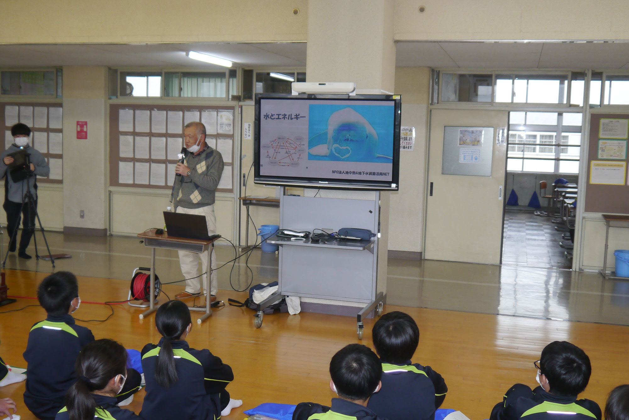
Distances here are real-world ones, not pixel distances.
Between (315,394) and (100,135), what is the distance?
6.10 m

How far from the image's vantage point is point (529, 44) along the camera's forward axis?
505 centimetres

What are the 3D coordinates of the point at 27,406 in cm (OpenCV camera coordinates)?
(-144, 99, 274)

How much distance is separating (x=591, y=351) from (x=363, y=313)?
1698 mm

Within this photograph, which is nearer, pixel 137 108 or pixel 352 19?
pixel 352 19

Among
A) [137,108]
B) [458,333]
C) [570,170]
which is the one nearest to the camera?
[458,333]

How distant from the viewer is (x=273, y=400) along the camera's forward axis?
3133 millimetres

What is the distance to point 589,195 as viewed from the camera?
21.7 ft

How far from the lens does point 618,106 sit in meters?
6.46

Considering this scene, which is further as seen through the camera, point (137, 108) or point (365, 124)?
point (137, 108)

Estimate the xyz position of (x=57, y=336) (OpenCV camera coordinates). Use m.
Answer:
(-1.21, 0.60, 2.57)

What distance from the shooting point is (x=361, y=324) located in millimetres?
4223

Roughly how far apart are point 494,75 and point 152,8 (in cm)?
410

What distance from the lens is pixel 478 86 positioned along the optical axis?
272 inches

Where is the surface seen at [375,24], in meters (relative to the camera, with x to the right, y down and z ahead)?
(0.51, -1.55, 4.57)

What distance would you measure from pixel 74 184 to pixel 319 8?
17.1 feet

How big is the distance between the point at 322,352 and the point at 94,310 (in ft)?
6.87

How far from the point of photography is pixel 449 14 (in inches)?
189

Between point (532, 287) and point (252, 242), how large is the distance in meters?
3.77

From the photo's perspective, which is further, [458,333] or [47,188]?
[47,188]

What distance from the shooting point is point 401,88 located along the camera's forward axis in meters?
7.00

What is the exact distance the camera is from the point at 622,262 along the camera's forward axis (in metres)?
6.29

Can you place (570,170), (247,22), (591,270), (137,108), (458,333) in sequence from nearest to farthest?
(458,333), (247,22), (591,270), (137,108), (570,170)
